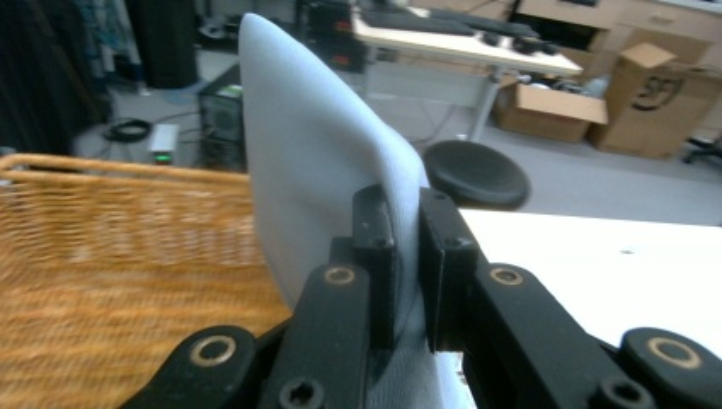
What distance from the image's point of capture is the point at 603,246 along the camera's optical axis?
0.462 metres

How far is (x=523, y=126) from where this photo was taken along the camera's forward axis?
2.232 meters

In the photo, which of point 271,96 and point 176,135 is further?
point 176,135

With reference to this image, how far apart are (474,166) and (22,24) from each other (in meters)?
1.094

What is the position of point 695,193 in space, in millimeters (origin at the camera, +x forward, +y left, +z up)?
(2065, -1875, 72)

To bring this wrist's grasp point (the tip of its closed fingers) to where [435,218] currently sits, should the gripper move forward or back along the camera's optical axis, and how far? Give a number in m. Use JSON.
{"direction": "back", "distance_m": 0.029}

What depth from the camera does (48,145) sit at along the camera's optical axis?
0.933m

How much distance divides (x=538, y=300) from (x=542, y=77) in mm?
2533

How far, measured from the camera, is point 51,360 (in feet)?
0.814

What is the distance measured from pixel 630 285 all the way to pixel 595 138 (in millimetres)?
2320

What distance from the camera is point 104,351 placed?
257 millimetres

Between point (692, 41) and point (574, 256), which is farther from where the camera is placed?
point (692, 41)

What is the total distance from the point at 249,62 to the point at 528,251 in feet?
1.286

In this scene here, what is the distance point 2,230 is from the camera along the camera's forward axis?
27.8 cm

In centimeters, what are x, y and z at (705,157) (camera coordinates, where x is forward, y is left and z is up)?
(245.2, -229.3, 32.4)

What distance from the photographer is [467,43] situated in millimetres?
1290

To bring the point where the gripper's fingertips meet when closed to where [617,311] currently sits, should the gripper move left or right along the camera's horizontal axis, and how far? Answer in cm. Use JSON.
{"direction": "right", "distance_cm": 25.0}

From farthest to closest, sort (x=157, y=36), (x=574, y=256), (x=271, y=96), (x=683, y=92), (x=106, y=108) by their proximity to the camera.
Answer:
(x=683, y=92) → (x=157, y=36) → (x=106, y=108) → (x=574, y=256) → (x=271, y=96)

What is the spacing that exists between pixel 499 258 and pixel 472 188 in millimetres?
567

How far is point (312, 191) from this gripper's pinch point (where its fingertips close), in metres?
0.031

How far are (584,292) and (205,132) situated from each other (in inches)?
54.14

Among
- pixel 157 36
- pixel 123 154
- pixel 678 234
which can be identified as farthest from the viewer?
pixel 157 36

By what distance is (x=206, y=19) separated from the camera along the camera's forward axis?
263.2cm

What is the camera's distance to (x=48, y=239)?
0.297 m

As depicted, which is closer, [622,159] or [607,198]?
[607,198]

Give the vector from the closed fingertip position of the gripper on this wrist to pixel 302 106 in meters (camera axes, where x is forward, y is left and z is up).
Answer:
(0.002, 0.028, 0.039)

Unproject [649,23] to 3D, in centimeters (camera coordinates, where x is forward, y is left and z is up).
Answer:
(225.9, -176.8, 112.6)
